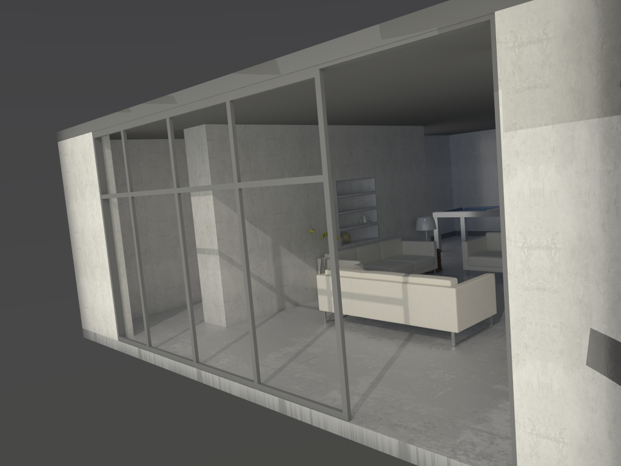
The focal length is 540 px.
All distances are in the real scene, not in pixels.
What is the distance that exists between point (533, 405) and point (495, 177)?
1050 cm

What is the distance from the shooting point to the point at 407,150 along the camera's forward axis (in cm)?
933

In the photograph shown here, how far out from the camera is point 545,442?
281 cm

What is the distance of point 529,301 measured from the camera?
2.77m

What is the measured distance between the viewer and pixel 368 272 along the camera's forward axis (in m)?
6.02

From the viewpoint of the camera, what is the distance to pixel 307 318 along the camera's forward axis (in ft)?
22.2

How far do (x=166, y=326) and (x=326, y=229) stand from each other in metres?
2.64

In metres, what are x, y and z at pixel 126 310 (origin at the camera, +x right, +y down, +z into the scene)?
(-2.25, 0.95, 6.58)

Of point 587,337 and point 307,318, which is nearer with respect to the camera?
point 587,337

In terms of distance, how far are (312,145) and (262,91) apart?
3686mm

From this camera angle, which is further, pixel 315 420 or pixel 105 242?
pixel 105 242

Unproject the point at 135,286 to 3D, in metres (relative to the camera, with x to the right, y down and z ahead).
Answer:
(-2.47, 0.76, 7.60)

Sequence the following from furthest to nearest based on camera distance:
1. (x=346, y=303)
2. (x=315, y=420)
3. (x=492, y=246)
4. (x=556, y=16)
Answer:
(x=492, y=246) → (x=346, y=303) → (x=315, y=420) → (x=556, y=16)

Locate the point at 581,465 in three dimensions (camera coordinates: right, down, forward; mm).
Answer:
(1355, 1163, 2690)

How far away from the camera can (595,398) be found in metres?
2.60

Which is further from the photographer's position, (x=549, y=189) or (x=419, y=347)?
(x=419, y=347)

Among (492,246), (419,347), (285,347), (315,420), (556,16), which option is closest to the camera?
(556,16)

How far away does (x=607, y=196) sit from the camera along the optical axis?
2.44m

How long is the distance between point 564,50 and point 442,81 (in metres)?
2.34

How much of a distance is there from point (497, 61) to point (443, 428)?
2.37m

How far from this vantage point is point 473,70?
4.35 metres

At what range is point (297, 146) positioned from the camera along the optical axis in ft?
24.6

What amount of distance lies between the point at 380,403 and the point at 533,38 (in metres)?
2.76
